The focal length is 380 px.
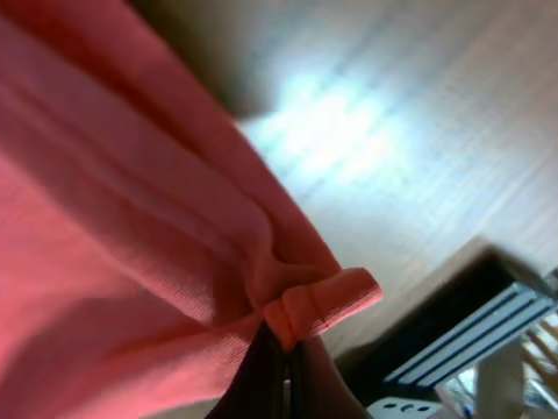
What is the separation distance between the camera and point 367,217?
0.16 metres

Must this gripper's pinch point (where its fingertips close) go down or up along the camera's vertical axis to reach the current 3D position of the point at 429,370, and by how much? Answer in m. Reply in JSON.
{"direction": "down", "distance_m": 0.068}

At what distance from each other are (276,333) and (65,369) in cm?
9.9

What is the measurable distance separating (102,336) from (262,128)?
9.0 cm

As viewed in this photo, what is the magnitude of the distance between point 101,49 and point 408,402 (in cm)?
25.7

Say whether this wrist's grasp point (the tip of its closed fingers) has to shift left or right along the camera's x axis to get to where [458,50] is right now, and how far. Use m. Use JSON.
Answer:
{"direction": "right", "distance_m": 0.058}

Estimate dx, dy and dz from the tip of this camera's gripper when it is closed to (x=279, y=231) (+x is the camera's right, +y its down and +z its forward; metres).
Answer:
(-0.001, -0.028, 0.010)

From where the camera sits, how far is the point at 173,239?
0.11 metres

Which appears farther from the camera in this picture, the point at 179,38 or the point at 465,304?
the point at 465,304

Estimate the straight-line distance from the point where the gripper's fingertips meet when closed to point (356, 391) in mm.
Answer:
183

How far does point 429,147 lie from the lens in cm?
14.6

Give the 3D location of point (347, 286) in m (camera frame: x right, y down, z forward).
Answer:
(0.017, 0.020, 0.097)

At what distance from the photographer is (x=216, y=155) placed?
102 mm

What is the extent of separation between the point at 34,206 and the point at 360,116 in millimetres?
105

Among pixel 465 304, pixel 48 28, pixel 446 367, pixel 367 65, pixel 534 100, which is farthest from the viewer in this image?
pixel 446 367

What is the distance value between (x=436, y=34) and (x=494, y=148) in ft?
0.20

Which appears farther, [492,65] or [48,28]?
[492,65]

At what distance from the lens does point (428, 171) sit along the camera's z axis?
0.15 meters

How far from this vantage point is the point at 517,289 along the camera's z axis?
19.4 cm

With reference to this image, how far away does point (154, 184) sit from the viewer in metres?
0.10

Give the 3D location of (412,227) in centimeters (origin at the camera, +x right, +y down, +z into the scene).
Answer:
(6.2, 0.8, 17.5)

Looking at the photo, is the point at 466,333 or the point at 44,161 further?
the point at 466,333

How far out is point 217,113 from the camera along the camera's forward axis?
0.10 metres

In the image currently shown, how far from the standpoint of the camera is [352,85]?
123mm

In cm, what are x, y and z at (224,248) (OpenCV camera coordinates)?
(-1.6, 1.1, 10.9)

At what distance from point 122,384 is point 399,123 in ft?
0.45

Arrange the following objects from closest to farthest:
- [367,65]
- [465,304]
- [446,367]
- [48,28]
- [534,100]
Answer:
[48,28], [367,65], [534,100], [465,304], [446,367]
